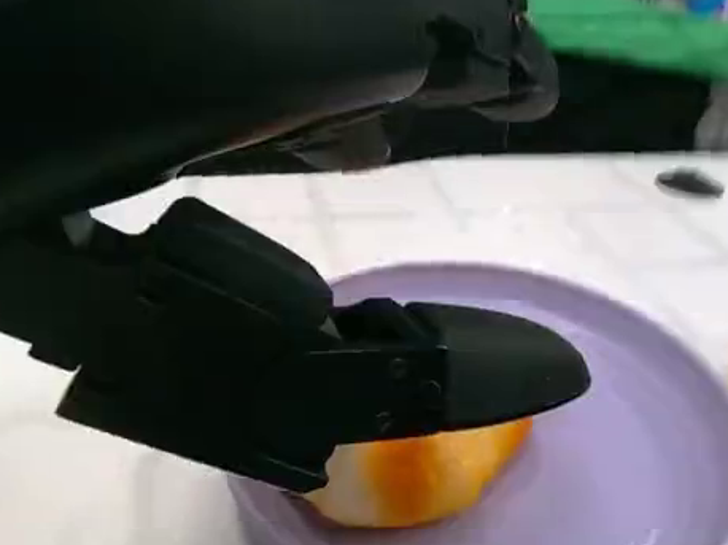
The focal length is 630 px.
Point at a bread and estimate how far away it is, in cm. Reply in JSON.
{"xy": [423, 475], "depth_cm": 19.9}
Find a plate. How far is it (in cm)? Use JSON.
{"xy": [638, 506], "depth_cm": 23.3}
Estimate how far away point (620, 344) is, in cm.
31.0
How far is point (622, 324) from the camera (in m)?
0.314
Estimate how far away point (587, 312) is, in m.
0.324
